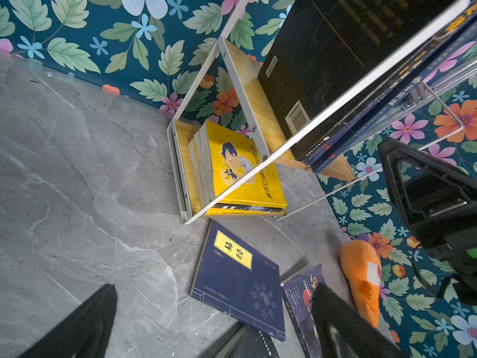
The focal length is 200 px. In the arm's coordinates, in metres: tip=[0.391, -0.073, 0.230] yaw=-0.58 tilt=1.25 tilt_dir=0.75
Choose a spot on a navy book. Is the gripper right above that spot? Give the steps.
Navy book: at (236, 281)
Spot straight below the gripper: (104, 337)
Offset right in the image ≈ 0.193 m
Offset up in the image ≈ 0.082 m
Image right, in the arm's axes = (cos(yaw), sin(yaw)) = (cos(-0.58), sin(-0.58)) = (0.836, -0.548)
Image up, in the arm's axes = (-sin(yaw), cos(yaw)) = (0.548, 0.836)
Move = offset right × image right + offset up × image up = 0.193 × (0.836, -0.548) + 0.082 × (0.548, 0.836) = (0.206, -0.037) m
New position = tip + move = (0.391, -0.073) + (0.206, -0.037) = (0.597, -0.110) m
Distance to move = √(0.206² + (-0.037)²) = 0.209 m
Lined up (within 0.02 m)? 0.209 ≥ 0.02, so no
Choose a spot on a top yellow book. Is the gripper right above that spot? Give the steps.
Top yellow book: at (236, 157)
Spot straight below the gripper: (104, 337)
Offset right in the image ≈ 0.136 m
Offset up in the image ≈ 0.271 m
Image right, in the arm's axes = (cos(yaw), sin(yaw)) = (cos(-0.58), sin(-0.58)) = (0.836, -0.548)
Image up, in the arm's axes = (-sin(yaw), cos(yaw)) = (0.548, 0.836)
Move = offset right × image right + offset up × image up = 0.136 × (0.836, -0.548) + 0.271 × (0.548, 0.836) = (0.262, 0.152) m
New position = tip + move = (0.391, -0.073) + (0.262, 0.152) = (0.653, 0.079) m
Distance to move = √(0.262² + 0.152²) = 0.303 m
Lined up (within 0.02 m)? 0.303 ≥ 0.02, so no
